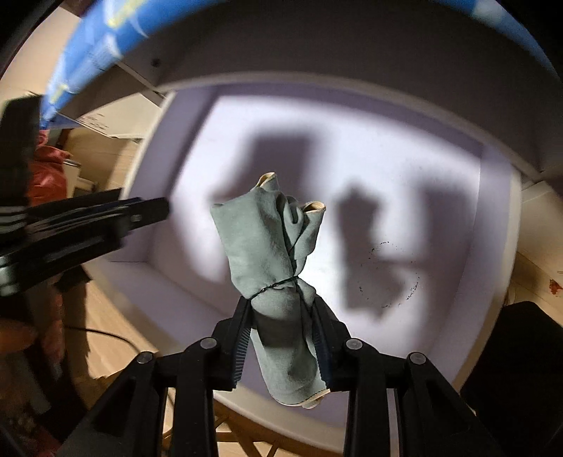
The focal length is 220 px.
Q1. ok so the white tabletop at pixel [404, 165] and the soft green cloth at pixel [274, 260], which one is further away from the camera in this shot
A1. The white tabletop.

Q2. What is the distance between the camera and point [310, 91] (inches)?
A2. 10 in.

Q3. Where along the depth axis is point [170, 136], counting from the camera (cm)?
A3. 26 cm.

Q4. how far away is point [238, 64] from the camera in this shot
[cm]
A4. 18 cm.

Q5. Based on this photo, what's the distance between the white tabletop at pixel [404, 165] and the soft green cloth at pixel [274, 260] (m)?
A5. 0.21 m.

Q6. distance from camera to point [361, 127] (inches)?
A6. 9 in.

